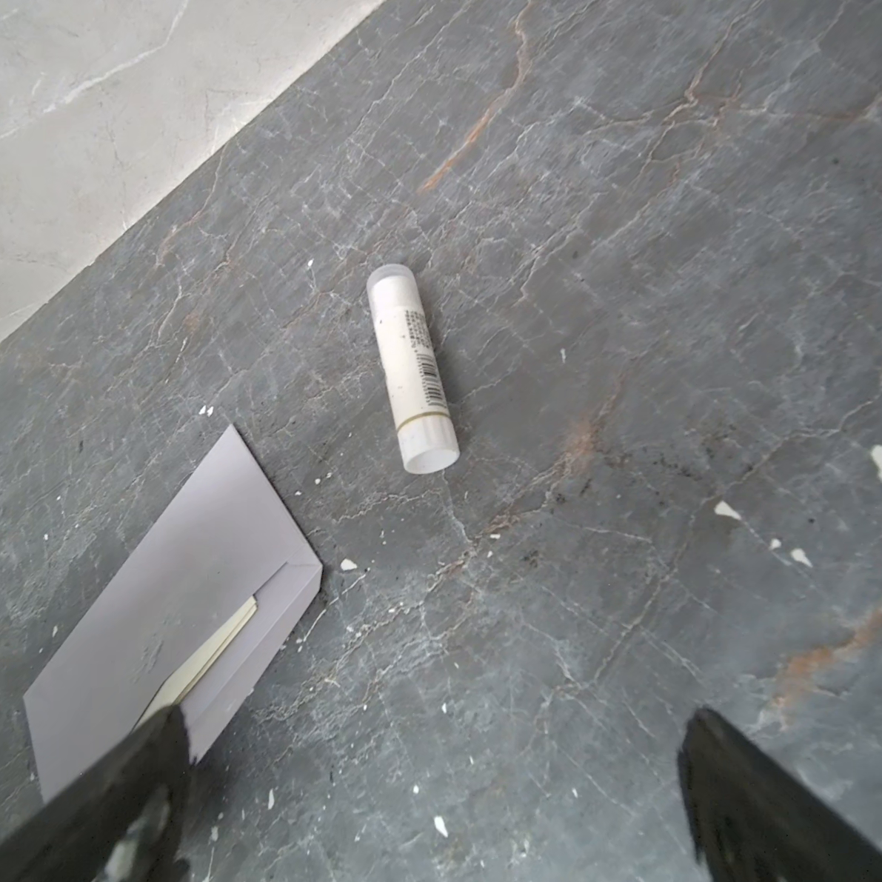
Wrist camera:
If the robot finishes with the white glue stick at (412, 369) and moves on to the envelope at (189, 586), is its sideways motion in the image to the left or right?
left
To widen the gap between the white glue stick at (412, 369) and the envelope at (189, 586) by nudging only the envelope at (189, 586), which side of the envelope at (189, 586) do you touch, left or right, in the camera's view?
right
